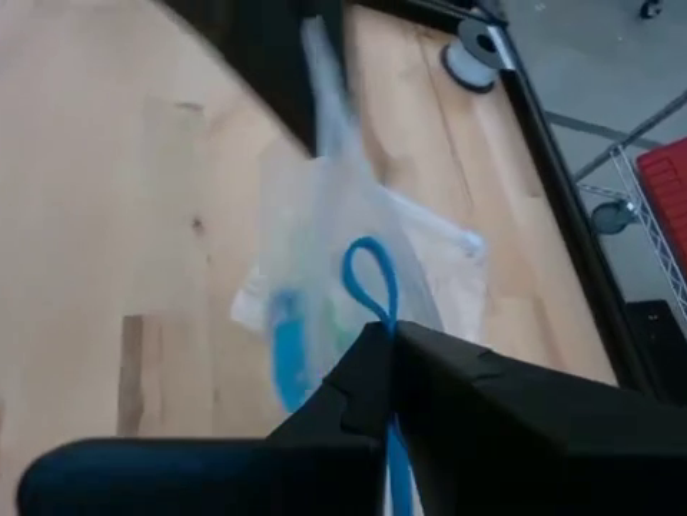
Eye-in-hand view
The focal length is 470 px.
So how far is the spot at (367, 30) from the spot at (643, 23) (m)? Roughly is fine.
3.48 m
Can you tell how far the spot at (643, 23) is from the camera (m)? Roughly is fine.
3.03 m
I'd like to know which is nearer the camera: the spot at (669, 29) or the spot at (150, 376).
The spot at (150, 376)
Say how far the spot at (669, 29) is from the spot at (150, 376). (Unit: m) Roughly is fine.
4.04 m
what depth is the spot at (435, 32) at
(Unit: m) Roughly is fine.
0.50 m
